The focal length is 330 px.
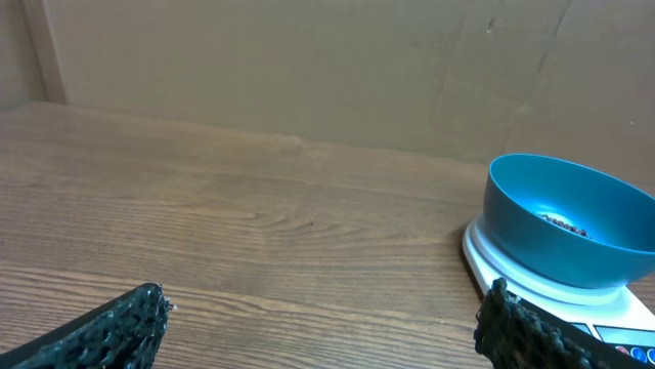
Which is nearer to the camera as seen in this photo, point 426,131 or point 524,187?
point 524,187

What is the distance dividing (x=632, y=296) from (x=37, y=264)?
56.1cm

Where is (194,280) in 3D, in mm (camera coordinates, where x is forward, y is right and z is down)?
(304, -123, 87)

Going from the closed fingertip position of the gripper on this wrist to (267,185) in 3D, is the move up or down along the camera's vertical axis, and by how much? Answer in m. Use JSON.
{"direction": "up", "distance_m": 0.034}

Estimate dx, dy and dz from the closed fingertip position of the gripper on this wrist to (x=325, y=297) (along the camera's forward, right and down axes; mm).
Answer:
(211, -2, 70)

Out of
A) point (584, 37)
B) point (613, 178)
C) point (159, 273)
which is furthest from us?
point (584, 37)

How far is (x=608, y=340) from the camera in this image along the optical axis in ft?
0.909

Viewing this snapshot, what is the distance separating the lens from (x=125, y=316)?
7.8 cm

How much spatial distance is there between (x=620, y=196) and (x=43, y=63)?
2.871 ft

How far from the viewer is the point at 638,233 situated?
0.330 meters

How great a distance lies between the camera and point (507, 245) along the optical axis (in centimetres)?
31.5

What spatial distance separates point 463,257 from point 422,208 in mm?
98

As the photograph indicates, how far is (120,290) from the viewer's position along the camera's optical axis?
0.931 ft

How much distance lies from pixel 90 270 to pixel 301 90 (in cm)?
40.6

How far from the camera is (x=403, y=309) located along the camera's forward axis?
1.002 ft

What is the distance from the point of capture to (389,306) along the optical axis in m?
0.306

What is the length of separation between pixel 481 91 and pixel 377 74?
0.587 feet

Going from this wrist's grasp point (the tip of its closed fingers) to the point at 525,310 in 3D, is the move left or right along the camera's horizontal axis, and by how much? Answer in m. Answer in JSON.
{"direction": "right", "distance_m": 0.048}

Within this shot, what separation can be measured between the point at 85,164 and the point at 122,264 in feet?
0.720

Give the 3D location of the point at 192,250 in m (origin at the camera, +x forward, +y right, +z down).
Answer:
(0.335, -0.137, 0.066)

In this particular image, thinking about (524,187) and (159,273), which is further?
(524,187)

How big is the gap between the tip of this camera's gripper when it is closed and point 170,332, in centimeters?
21.9

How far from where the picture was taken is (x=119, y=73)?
1.905 ft

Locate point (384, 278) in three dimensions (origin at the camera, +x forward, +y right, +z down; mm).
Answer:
(335, 56, 94)

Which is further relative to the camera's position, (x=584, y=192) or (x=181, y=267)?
(x=584, y=192)

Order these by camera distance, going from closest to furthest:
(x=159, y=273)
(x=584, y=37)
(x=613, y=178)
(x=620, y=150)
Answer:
(x=159, y=273) < (x=613, y=178) < (x=584, y=37) < (x=620, y=150)

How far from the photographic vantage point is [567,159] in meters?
0.609
